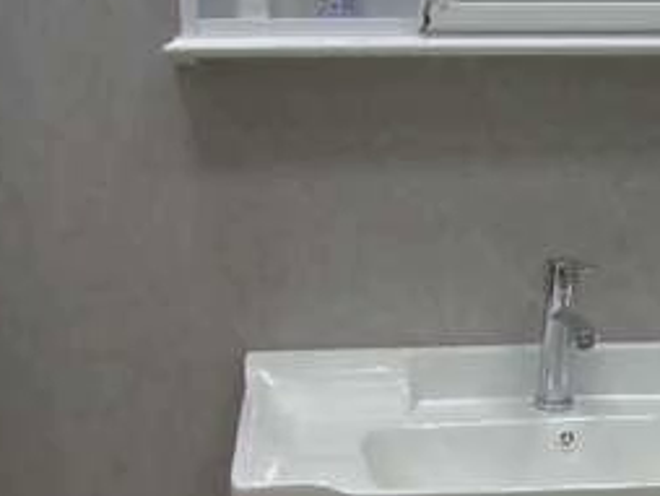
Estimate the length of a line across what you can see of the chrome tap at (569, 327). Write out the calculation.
Real size ≈ 19.2 cm
Opposite edges: (562, 409), (575, 259)
Apparent size = √((575 − 562)² + (409 − 259)²) = 151 px
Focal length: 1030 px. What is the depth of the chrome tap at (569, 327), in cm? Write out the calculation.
Distance from the camera = focal length × real size ÷ apparent size = 1030 × 19.2 ÷ 151 = 131.0 cm
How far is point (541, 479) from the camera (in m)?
1.261
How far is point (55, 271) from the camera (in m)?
1.307
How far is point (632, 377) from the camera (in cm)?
135.2
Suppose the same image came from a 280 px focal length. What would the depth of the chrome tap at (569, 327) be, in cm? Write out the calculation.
Distance from the camera = focal length × real size ÷ apparent size = 280 × 19.2 ÷ 151 = 35.6 cm
